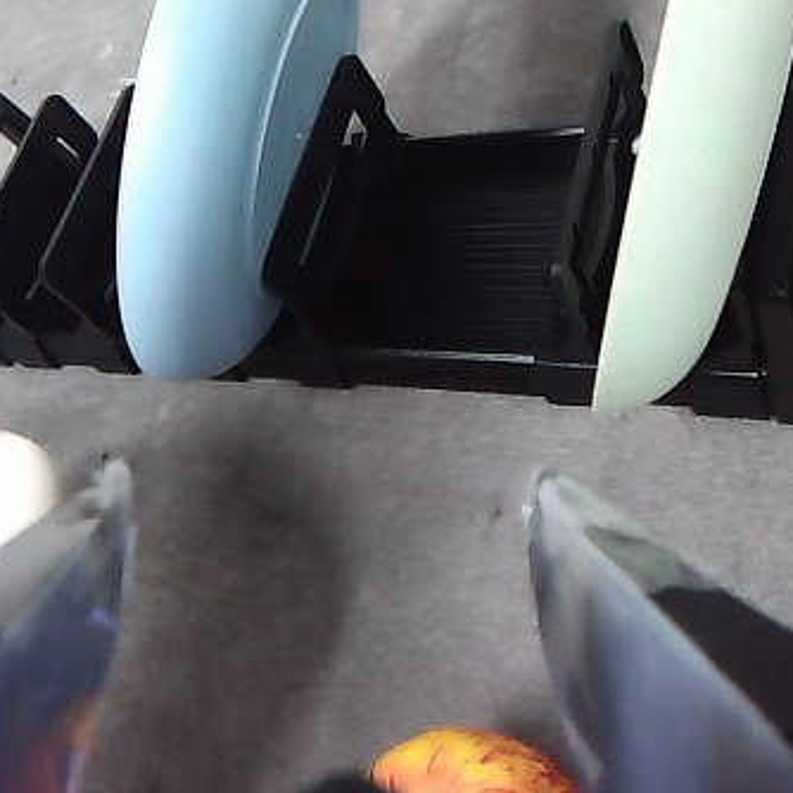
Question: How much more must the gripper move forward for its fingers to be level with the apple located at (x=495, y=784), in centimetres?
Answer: 8.8 cm

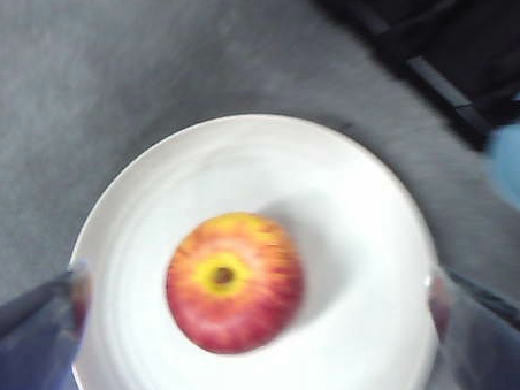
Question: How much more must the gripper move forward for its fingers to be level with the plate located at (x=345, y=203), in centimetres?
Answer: 15.9 cm

